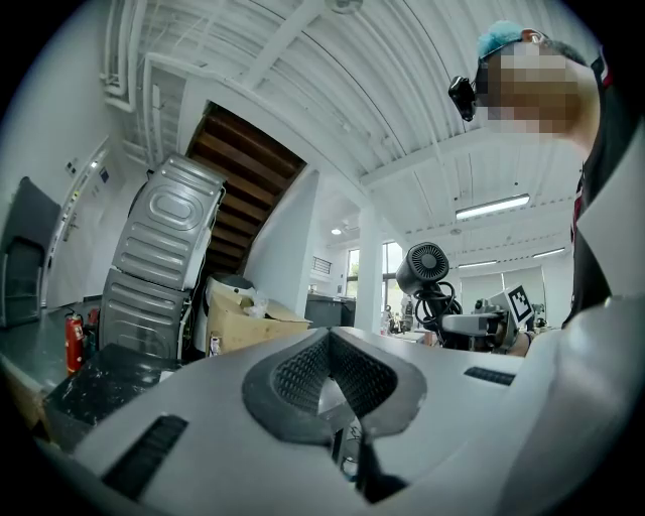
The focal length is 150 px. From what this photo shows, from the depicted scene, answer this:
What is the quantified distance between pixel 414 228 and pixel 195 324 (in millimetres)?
3879

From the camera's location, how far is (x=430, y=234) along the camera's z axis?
2776 mm

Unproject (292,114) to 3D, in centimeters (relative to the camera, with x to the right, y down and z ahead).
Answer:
(-29.1, -132.0, 111.0)

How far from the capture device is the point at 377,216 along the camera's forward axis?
6.750ft

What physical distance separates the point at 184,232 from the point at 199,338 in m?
1.097

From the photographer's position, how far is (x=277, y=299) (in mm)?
1423

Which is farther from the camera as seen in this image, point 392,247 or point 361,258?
point 392,247

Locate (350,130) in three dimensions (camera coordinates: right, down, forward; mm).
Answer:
(260, -1236, 1251)

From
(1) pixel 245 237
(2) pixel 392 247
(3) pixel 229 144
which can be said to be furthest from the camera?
(2) pixel 392 247

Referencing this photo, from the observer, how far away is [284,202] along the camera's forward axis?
2.129 meters

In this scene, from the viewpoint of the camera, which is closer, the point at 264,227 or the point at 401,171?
the point at 401,171

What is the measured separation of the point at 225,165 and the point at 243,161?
0.250 metres

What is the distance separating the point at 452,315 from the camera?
7.03 inches

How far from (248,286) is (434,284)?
175.4 centimetres

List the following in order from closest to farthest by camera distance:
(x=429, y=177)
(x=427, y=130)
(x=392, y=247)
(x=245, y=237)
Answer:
(x=427, y=130) < (x=429, y=177) < (x=245, y=237) < (x=392, y=247)

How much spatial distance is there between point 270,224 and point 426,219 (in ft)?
9.213

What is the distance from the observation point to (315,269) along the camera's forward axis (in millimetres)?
3928

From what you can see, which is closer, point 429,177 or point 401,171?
point 401,171

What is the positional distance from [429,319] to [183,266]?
1.149m

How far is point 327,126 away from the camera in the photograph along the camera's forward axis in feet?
4.315

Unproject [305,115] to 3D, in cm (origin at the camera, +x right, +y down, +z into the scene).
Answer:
(-17.8, -137.9, 118.5)

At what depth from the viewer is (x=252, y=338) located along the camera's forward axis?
0.717 m

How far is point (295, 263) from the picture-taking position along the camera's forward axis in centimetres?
138.5
